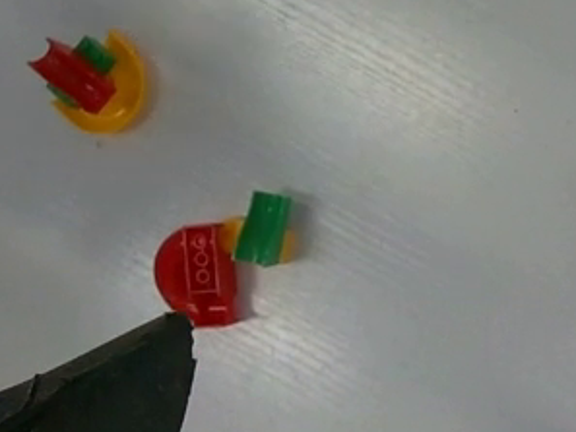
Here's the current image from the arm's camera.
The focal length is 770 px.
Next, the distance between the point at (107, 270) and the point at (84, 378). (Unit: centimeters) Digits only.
29.3

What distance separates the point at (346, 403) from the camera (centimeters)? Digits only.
35.7

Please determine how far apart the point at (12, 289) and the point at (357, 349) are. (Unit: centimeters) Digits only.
18.5

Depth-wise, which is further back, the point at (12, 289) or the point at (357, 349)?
point at (12, 289)

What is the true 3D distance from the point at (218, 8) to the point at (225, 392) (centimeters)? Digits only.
18.5

